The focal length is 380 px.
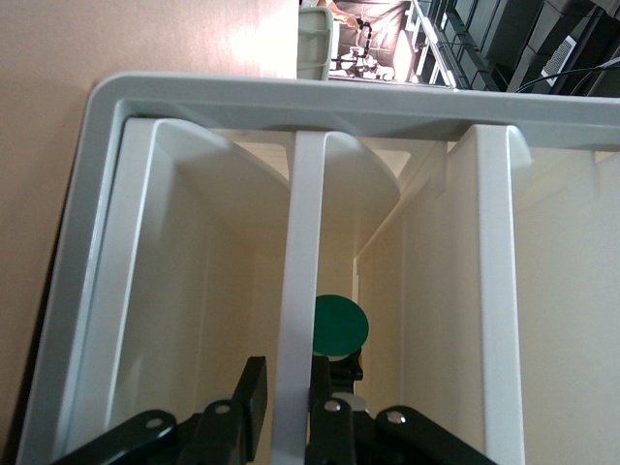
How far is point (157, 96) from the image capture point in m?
0.14

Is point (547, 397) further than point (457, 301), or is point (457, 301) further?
point (547, 397)

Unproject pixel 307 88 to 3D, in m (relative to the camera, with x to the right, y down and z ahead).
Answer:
(-0.002, -0.058, 0.147)

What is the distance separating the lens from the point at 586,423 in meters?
0.16

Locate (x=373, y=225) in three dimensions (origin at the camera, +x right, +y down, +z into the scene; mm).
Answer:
(47, -9, 293)

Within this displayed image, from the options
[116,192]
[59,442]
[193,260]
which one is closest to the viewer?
[59,442]

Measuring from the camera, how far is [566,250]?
173mm

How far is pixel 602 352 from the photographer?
154 millimetres

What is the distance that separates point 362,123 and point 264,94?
4.1 centimetres

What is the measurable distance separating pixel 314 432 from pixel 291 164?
0.10 m

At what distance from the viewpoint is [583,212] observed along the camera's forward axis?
167mm

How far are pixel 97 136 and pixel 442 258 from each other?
0.15 metres

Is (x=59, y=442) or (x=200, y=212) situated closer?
(x=59, y=442)

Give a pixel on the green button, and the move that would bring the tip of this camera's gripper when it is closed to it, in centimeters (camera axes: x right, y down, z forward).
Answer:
[338,325], offset (2.4, -1.5, 3.5)

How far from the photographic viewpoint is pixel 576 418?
160 millimetres

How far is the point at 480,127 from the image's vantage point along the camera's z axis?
0.14 metres

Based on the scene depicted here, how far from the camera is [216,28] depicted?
30.7 centimetres

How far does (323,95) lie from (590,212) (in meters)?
0.13
